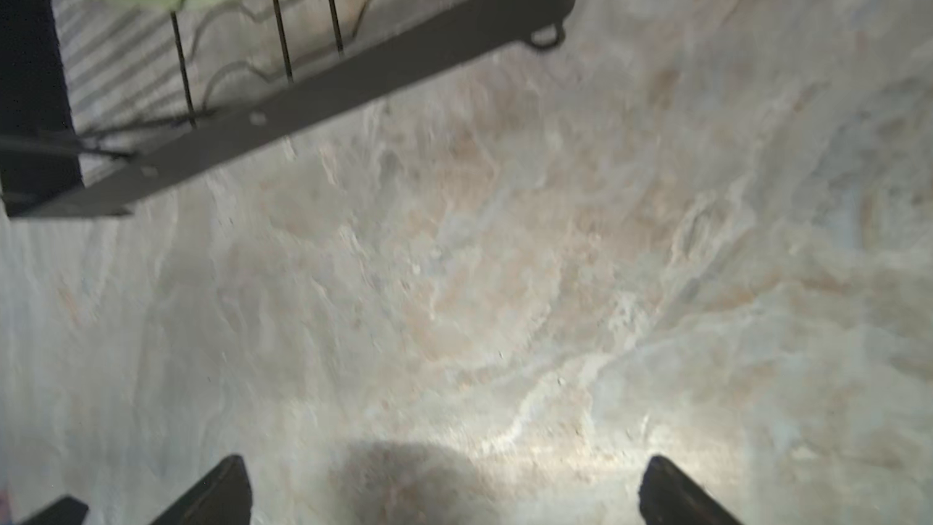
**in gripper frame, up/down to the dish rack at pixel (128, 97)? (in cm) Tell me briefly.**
A correction of 3.3 cm up.

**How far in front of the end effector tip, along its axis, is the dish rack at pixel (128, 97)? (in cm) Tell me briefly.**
Estimated 31.1 cm.

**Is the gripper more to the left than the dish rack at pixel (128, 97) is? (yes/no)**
no

